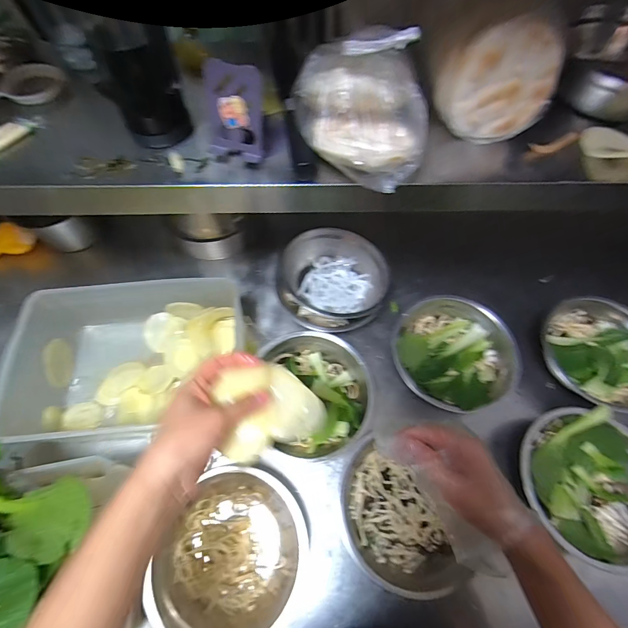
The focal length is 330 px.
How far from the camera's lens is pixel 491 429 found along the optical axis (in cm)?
53.7

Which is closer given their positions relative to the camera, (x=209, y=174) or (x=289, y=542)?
(x=209, y=174)

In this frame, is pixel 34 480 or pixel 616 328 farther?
pixel 616 328

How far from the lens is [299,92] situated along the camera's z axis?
349 mm

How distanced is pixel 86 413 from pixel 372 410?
1.458 ft

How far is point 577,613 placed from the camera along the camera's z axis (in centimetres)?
26.7

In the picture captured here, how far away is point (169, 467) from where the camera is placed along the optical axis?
9.80 inches

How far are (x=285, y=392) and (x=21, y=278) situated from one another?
2.163 feet

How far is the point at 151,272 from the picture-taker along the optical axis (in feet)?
2.283

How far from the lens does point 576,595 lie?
10.78 inches

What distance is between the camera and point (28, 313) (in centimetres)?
48.2

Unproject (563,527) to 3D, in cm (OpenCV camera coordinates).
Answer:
(33.1, 28.3, 44.3)

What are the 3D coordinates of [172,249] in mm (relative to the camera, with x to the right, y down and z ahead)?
(-281, -127, 659)

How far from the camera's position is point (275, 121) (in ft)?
1.315

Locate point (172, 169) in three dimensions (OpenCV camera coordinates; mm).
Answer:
(-156, -160, 368)

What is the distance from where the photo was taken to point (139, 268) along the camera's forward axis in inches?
27.60

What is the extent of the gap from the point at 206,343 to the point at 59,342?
230 millimetres

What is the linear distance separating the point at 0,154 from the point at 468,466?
589 mm

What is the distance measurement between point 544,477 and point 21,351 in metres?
0.756

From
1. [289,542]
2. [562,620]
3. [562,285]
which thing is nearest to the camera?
[562,620]

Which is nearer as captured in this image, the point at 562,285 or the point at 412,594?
the point at 412,594

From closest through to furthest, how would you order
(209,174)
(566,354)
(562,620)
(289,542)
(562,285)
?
(562,620) < (209,174) < (289,542) < (566,354) < (562,285)

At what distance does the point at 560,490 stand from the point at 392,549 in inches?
9.84
